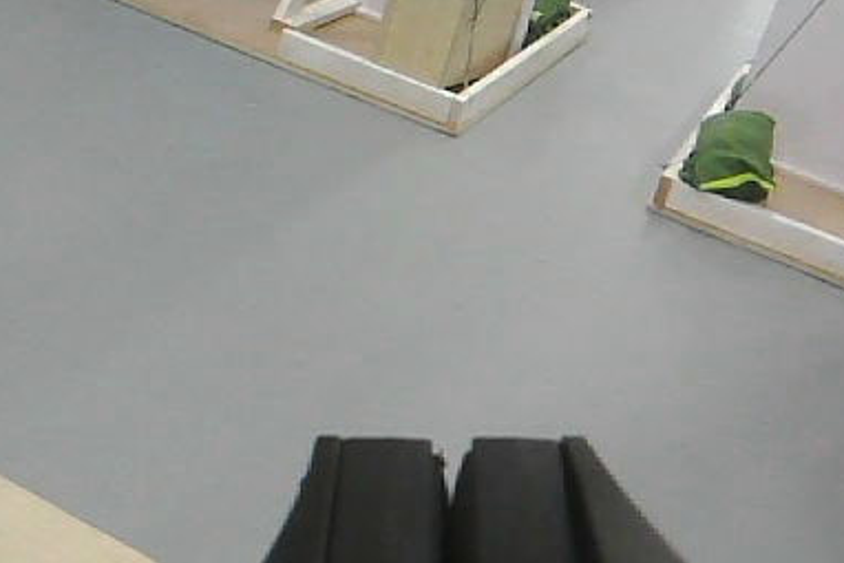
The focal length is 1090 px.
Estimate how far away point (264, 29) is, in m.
3.032
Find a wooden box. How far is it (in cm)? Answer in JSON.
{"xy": [434, 47], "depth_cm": 277.7}
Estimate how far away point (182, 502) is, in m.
1.470
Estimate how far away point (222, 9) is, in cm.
309.7
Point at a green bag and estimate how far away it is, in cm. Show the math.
Location: (728, 164)
Edge pixels: (688, 156), (769, 156)
Size in pixels = 769 − 688 = 81 px
Physical size ≈ 19.8 cm
Depth = focal length × physical size / size in pixels = 1090 × 19.8 / 81 = 266.4 cm
